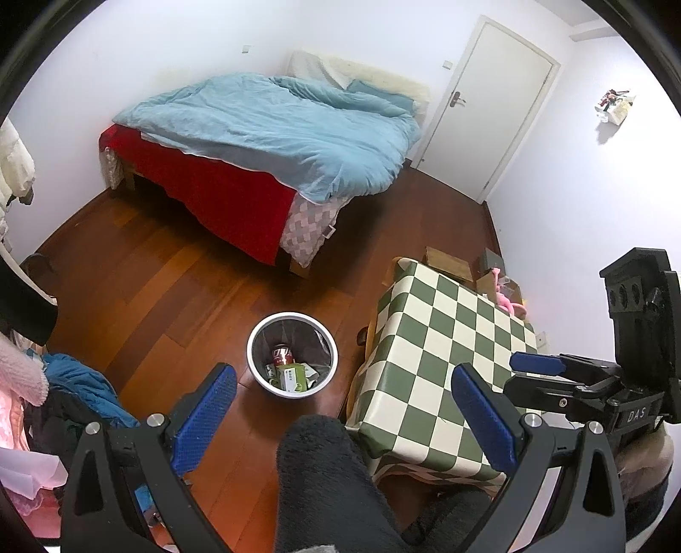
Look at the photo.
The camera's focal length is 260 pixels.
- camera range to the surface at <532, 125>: 171.3 cm.
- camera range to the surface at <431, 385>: 53.8 cm.
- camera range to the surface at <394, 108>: 173.7 cm.
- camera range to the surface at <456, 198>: 243.6 cm.
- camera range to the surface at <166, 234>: 110.2 cm.
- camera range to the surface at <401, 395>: 50.4 cm.
